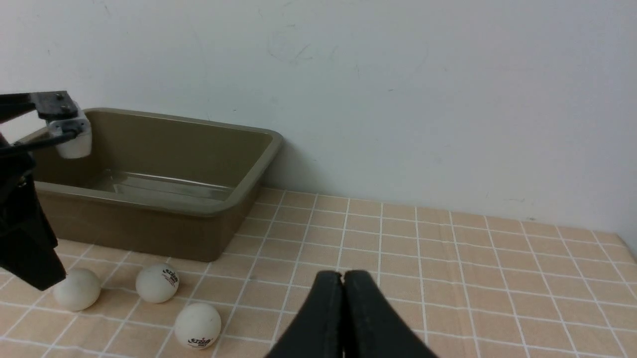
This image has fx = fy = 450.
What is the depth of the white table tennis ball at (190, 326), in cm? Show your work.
Actual size ≈ 3.9 cm
Opposite edges: (174, 326), (220, 326)
Size in the image = 220 − 174 = 46 px
Distance from the camera = focal length × actual size ÷ size in the image = 450 × 3.9 ÷ 46 = 38.2 cm
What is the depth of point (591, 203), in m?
0.61
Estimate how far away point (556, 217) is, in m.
0.63
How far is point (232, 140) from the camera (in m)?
0.64
